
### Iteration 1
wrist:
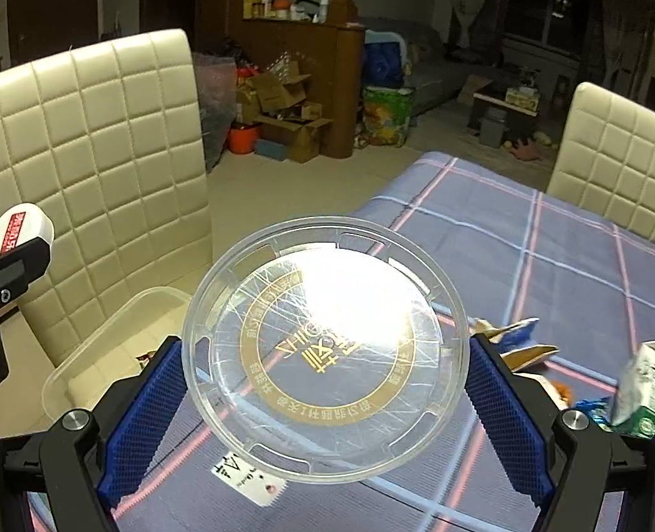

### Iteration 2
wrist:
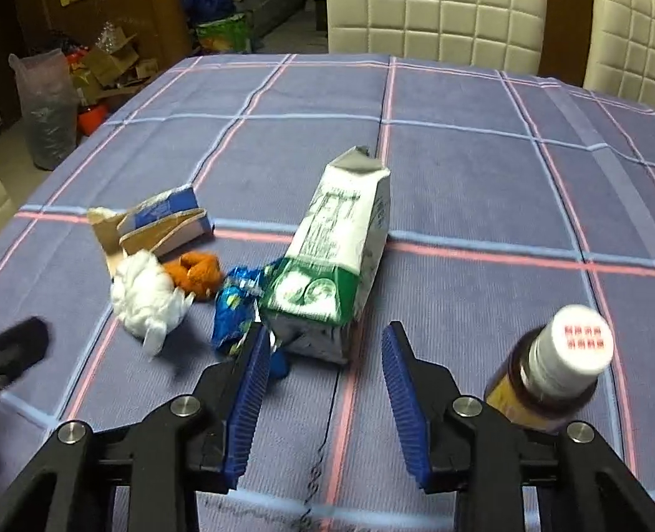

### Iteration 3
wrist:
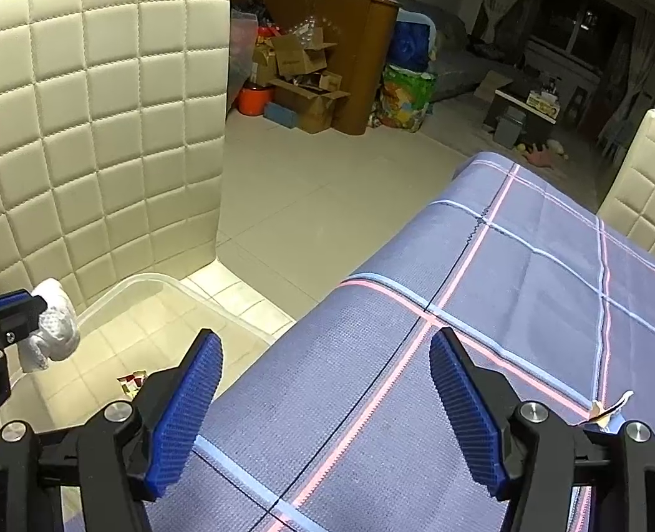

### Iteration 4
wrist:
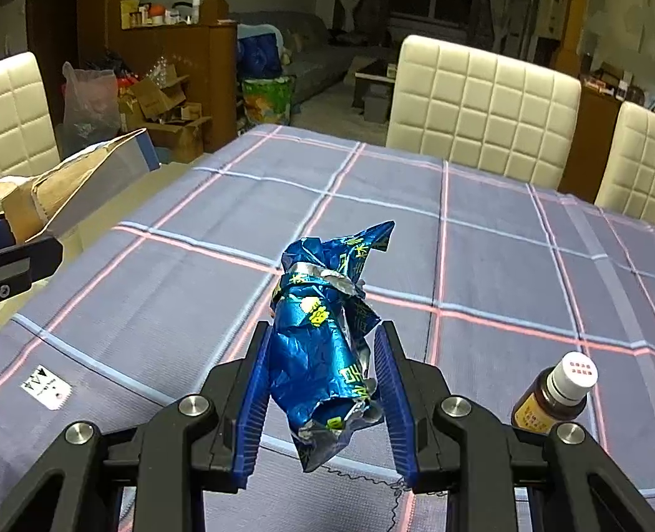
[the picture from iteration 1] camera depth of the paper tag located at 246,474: 0.213 meters
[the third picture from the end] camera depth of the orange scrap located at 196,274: 0.214 meters
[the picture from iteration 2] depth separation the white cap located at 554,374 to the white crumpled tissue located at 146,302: 0.053 meters
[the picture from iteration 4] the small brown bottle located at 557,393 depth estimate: 0.210 meters
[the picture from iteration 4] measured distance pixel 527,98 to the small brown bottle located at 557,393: 0.667 meters
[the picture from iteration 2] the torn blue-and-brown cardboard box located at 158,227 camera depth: 0.239 meters
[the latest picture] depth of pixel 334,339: 0.101 meters
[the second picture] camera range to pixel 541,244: 0.245 meters
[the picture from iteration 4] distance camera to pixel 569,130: 0.651 meters
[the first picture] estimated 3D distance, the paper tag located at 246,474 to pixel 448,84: 4.380 meters
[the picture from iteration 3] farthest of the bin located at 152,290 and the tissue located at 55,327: the bin
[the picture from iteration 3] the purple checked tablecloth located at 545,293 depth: 0.317 meters
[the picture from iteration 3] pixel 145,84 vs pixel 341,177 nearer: pixel 145,84
